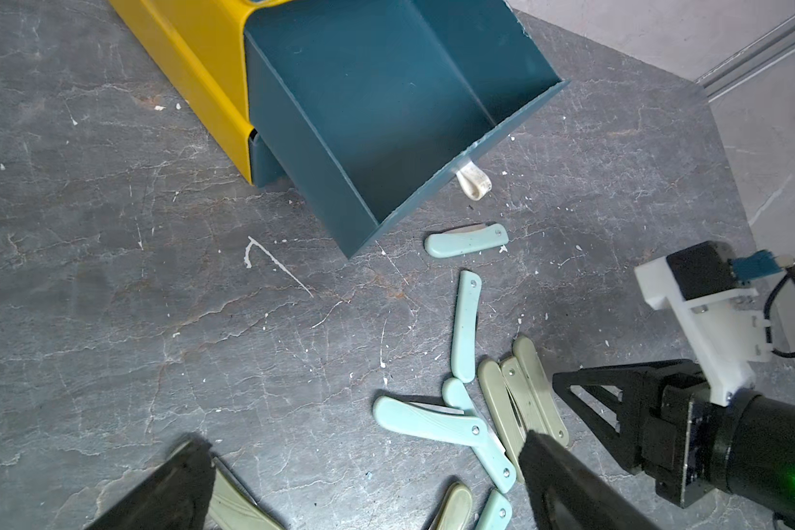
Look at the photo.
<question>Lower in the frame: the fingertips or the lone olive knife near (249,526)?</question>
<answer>The lone olive knife near (249,526) is lower in the frame.</answer>
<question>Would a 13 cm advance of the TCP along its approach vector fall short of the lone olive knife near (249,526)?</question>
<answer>no</answer>
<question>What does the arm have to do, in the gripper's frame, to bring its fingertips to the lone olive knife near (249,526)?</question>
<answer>Move 3.1 in to the left, 5.6 in down and 2.2 in forward.</answer>
